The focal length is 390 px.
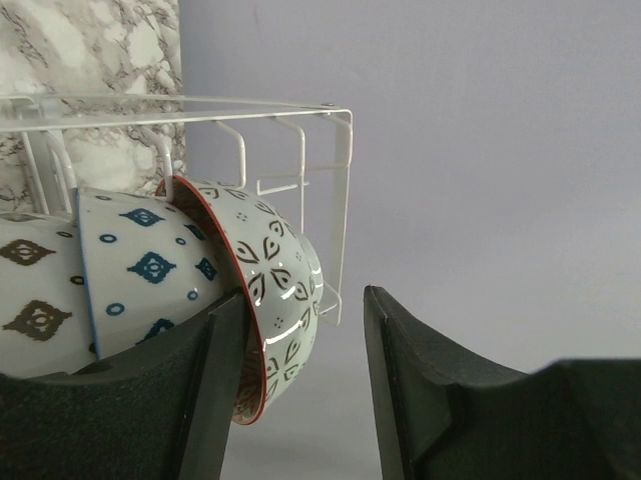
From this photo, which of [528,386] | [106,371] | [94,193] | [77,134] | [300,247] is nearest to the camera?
[528,386]

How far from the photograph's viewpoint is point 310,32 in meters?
0.457

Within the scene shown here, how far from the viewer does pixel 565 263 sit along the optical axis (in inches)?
19.24

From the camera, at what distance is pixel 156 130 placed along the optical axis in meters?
0.402

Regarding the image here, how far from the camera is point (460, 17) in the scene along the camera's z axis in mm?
427

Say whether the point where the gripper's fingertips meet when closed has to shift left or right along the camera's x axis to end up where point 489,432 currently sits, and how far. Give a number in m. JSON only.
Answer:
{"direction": "right", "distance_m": 0.027}

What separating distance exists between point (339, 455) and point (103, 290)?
0.645m

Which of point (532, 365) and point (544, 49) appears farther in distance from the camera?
point (532, 365)

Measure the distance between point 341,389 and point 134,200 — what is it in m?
0.531

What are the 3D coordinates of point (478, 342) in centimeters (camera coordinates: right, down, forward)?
(21.4, 13.5, 54.4)

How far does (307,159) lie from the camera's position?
1.656 ft

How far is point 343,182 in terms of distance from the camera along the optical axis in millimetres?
287

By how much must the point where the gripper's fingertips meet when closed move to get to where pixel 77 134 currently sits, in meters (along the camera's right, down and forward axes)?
(-0.180, -0.103, 0.145)

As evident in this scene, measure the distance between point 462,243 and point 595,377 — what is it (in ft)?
1.627

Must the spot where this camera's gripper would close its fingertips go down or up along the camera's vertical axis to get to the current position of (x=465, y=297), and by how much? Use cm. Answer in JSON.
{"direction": "down", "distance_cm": 5.2}

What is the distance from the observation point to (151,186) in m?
0.404

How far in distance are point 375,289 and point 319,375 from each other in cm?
50.5

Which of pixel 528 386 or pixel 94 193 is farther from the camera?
pixel 94 193

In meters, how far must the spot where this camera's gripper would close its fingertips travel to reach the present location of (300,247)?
0.030

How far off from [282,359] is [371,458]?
588mm

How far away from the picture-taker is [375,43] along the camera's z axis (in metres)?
0.450

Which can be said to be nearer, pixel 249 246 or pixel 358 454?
pixel 249 246

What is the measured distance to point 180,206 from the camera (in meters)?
0.168

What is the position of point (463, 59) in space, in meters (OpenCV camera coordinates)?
(0.157, -0.210, 0.439)

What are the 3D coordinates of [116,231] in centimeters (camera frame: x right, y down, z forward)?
(-6.6, -0.4, 12.3)

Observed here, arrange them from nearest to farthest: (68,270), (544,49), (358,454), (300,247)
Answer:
(68,270) < (300,247) < (544,49) < (358,454)

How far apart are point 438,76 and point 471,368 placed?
0.448 meters
